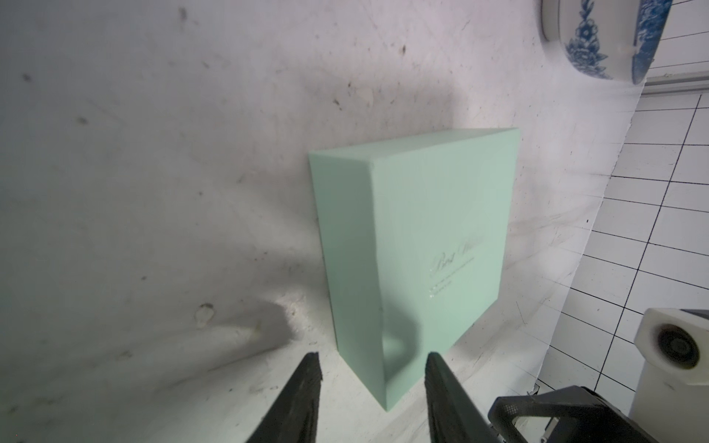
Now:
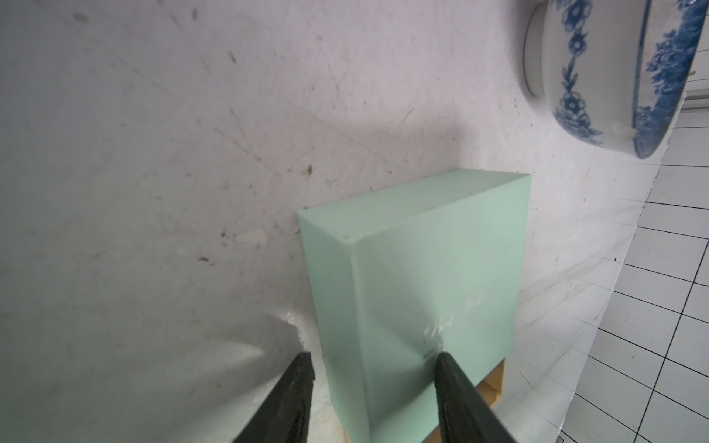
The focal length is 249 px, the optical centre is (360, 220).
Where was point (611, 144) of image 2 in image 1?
[612, 69]
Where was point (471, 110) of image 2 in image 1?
[506, 36]
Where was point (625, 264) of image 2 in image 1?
[593, 230]
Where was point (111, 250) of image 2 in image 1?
[286, 72]
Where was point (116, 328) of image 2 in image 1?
[280, 143]
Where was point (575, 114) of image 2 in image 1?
[587, 41]
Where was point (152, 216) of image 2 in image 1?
[311, 53]
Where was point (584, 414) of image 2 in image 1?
[557, 362]
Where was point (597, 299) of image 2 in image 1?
[571, 256]
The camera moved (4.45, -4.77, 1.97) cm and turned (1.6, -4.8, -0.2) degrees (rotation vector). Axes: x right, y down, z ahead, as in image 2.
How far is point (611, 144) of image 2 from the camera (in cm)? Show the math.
In image 1: (612, 69)
Lens distortion: small, but non-square pixels can throw off triangulation
Depth ≈ 11.9 cm
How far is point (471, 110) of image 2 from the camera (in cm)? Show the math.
In image 1: (506, 36)
Lens distortion: small, but non-square pixels can throw off triangulation
Depth ≈ 12.3 cm
